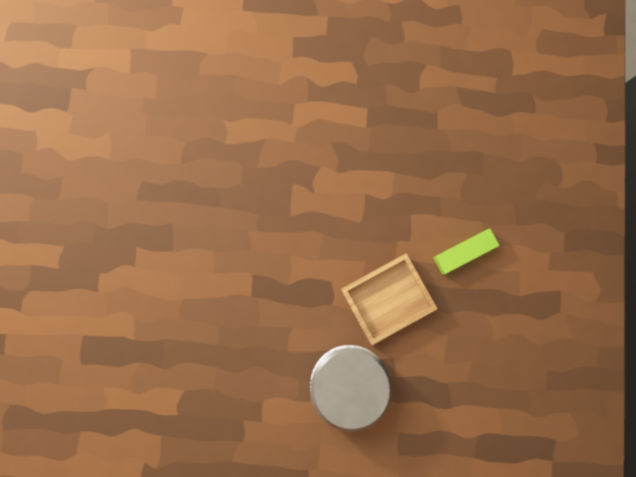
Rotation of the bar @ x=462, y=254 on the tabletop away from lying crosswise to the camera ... 27°
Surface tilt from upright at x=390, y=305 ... 90°
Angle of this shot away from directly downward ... 6°
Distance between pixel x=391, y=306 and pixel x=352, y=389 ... 100 millimetres
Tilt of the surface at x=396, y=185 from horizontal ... 0°
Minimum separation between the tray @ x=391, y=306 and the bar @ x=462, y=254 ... 26 millimetres
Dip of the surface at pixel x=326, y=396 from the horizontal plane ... 0°
